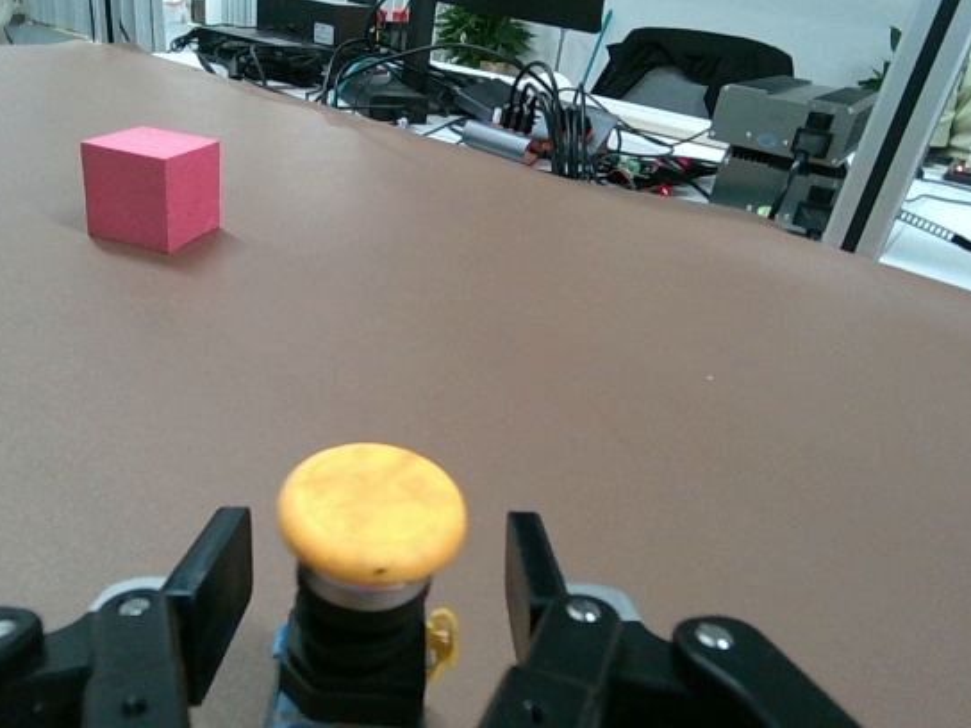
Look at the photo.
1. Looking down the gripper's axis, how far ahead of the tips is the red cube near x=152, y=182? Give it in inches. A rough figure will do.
about 10 in
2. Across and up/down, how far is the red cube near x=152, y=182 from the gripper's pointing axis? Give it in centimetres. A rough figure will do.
15 cm to the left; 11 cm up
